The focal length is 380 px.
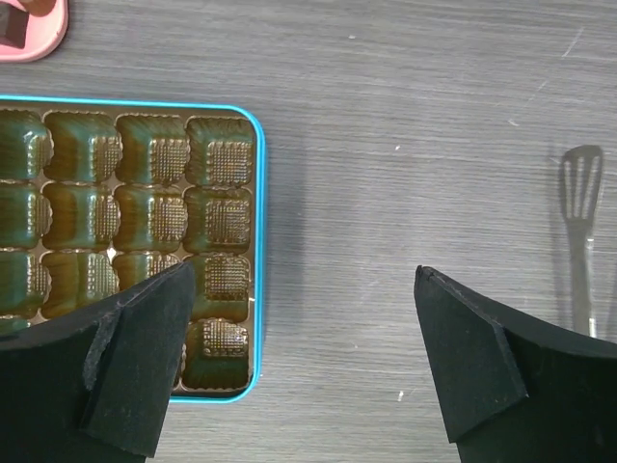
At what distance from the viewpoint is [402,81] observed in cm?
28.8

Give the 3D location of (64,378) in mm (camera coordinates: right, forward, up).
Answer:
(-44, 66, -26)

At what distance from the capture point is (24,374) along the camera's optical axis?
57 mm

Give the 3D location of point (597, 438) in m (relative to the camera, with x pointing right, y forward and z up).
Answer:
(0.044, 0.057, -0.032)

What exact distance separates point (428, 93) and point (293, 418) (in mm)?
271

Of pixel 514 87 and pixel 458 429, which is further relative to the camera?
pixel 514 87

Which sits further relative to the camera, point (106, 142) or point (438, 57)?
point (438, 57)

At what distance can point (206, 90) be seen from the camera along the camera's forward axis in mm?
279

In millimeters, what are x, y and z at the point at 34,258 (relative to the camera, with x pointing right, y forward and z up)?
(-167, 226, -17)

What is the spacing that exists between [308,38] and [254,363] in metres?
0.23

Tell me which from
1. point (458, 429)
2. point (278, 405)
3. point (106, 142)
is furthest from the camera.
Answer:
point (278, 405)

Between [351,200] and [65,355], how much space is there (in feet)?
0.78

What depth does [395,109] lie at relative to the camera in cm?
28.8

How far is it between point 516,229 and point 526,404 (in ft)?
0.84

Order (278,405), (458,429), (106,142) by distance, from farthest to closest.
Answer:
(278,405) → (106,142) → (458,429)

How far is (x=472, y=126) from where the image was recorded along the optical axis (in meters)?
0.29

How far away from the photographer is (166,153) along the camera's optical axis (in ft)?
0.83

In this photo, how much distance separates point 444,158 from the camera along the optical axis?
0.958 ft

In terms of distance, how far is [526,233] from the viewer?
0.975 ft

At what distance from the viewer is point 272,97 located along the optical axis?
0.927ft

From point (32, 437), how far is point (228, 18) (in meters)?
0.29

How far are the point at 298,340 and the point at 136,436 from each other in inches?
7.86

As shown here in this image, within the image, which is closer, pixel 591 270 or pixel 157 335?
pixel 157 335
